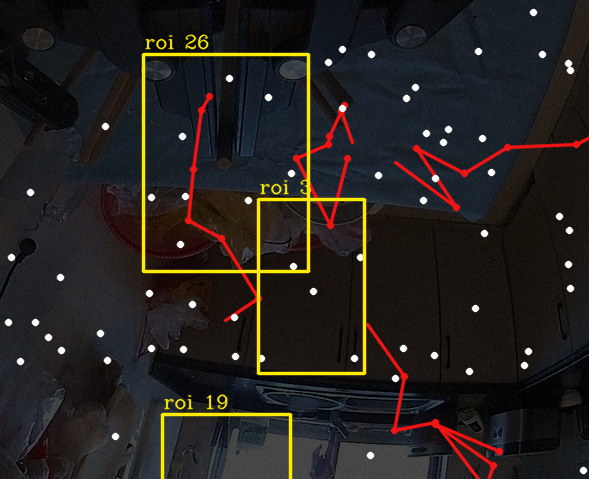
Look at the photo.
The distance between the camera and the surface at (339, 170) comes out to 0.5m.
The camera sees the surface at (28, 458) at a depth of 0.5m.
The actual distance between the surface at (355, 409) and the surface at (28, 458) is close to 1.4m.
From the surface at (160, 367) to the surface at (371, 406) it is 0.9m.
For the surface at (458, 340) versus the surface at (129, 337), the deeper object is the surface at (458, 340).
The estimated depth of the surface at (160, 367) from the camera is 1.3m.
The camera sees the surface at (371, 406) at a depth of 1.5m.
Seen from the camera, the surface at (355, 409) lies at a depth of 1.6m.
